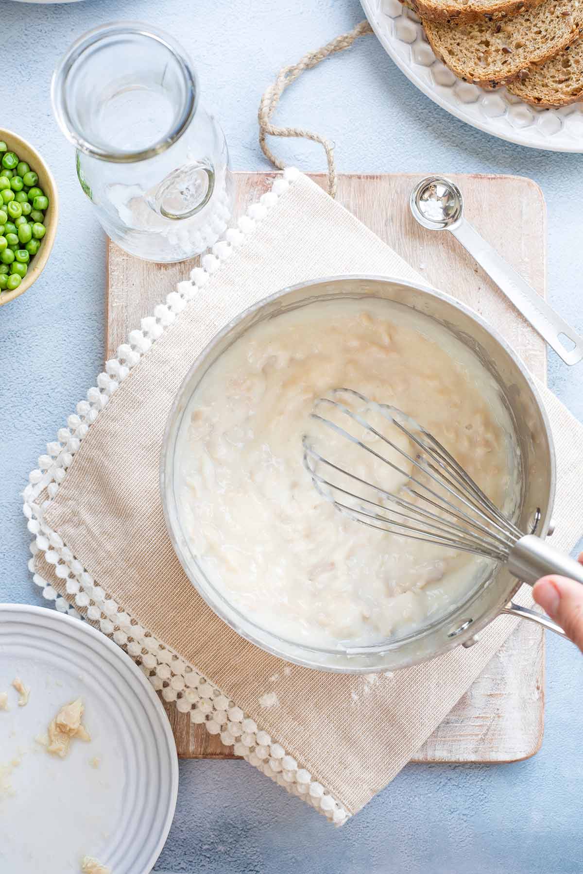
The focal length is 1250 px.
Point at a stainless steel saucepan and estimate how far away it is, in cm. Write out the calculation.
Location: (528, 499)
Edges: (367, 670), (409, 282)
Size in pixels = √((409 − 367)² + (670 − 282)²) = 390 px
Real size ≈ 18.7 cm
Depth = focal length × real size ÷ size in pixels = 1250 × 18.7 ÷ 390 = 59.9 cm
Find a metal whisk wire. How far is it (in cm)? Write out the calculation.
Location: (403, 514)
Edges: (312, 418), (509, 549)
Size in pixels = √((509 − 312)² + (549 − 418)²) = 237 px
Real size ≈ 12.0 cm
Depth = focal length × real size ÷ size in pixels = 1250 × 12.0 ÷ 237 = 63.3 cm
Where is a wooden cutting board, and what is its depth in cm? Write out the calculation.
Location: (455, 273)
Edges: (372, 176), (473, 758)
Size in pixels = √((473 − 372)² + (758 − 176)²) = 591 px
Real size ≈ 32.5 cm
Depth = focal length × real size ÷ size in pixels = 1250 × 32.5 ÷ 591 = 68.7 cm
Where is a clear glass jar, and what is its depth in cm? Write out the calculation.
Location: (144, 141)
Edges: (99, 27), (190, 256)
Size in pixels = √((190 − 99)² + (256 − 27)²) = 246 px
Real size ≈ 12.7 cm
Depth = focal length × real size ÷ size in pixels = 1250 × 12.7 ÷ 246 = 64.5 cm
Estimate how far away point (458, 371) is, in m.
0.634
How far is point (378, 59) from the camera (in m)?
0.737
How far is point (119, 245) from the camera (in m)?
0.674
